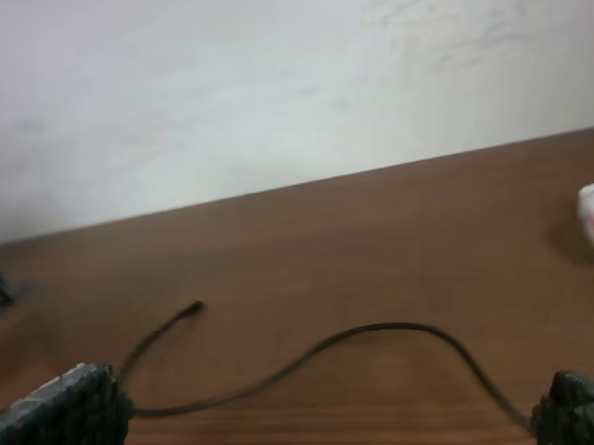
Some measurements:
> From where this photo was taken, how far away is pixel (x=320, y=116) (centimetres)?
about 60.7 centimetres
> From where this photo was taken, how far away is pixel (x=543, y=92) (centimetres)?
about 53.6 centimetres
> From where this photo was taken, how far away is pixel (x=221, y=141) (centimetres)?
about 65.1 centimetres
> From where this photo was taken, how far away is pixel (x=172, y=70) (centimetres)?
about 61.5 centimetres
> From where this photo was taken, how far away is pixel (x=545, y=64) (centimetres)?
about 51.9 centimetres
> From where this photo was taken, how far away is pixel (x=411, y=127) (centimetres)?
about 59.0 centimetres
